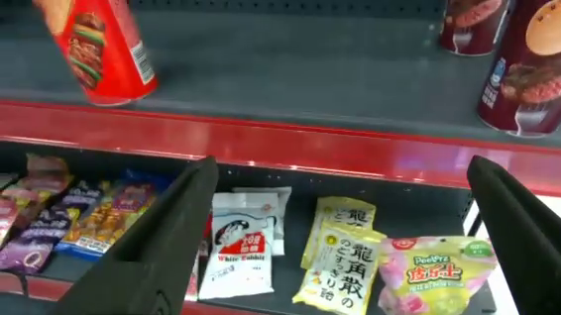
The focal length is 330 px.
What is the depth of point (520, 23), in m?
0.224
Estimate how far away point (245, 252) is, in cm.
63.7
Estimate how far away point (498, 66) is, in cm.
25.3
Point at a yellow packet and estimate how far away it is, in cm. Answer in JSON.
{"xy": [335, 288], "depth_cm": 59.8}
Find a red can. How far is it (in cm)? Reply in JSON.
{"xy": [474, 16], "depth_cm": 35.2}
